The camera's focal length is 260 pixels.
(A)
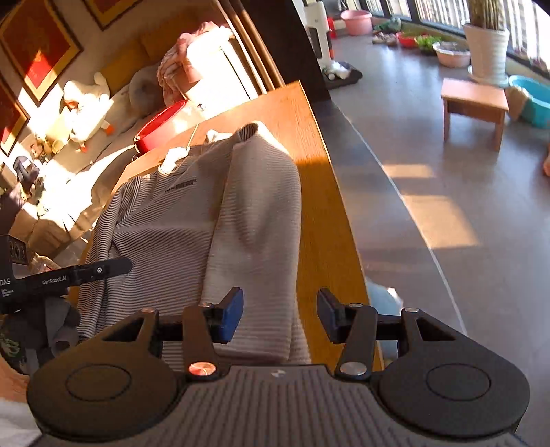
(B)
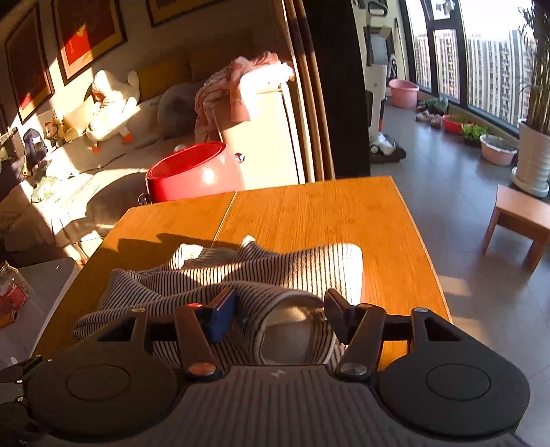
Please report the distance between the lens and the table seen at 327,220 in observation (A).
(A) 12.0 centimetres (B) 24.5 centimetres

B

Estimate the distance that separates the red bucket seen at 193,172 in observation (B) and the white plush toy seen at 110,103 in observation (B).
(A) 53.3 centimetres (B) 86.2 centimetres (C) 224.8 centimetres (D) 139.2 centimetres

D

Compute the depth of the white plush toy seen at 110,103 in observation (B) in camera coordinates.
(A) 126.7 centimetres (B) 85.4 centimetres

A

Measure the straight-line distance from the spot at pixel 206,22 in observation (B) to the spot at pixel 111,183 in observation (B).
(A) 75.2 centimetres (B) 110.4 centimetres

B

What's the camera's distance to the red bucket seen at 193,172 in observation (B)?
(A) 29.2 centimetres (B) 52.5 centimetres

B

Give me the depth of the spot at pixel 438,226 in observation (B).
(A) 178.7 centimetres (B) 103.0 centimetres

B

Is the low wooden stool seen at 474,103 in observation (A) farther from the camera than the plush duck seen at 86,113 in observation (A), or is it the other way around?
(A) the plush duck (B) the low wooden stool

A

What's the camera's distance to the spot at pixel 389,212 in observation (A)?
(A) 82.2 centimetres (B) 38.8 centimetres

A

